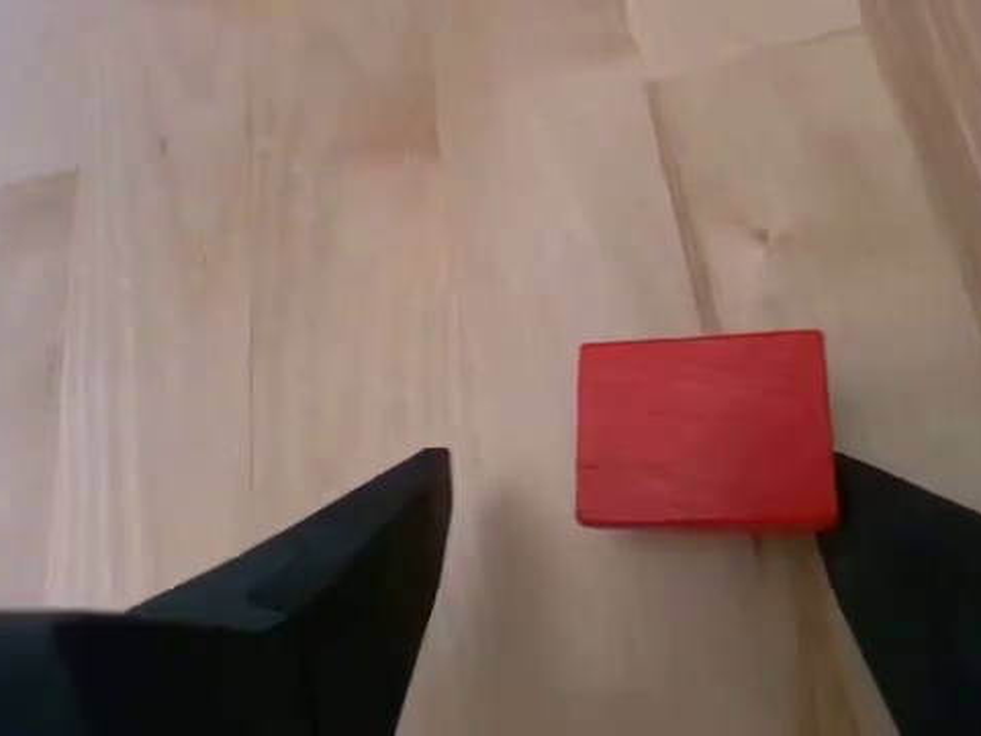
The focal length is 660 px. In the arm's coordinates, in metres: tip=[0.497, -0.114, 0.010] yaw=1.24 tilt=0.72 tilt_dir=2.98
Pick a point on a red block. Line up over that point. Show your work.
Red block: at (702, 432)
Going straight down, the gripper lands at: (633, 489)
Offset right in the image ≈ 0.011 m
Offset up in the image ≈ 0.005 m
Image right, in the arm's axes = (cos(yaw), sin(yaw)) = (cos(1.24), sin(1.24)) = (0.325, 0.946)
Image up, in the arm's axes = (-sin(yaw), cos(yaw)) = (-0.946, 0.325)
Move = offset right * image right + offset up * image up = 0.011 * (0.325, 0.946) + 0.005 * (-0.946, 0.325) = (-0.001, 0.012) m
Target = tip + move = (0.497, -0.114) + (-0.001, 0.012) = (0.496, -0.102) m
Distance to move = sqrt((-0.001)^2 + 0.012^2) = 0.012 m
Lined up already (within 0.02 m)? 0.012 < 0.02, so yes
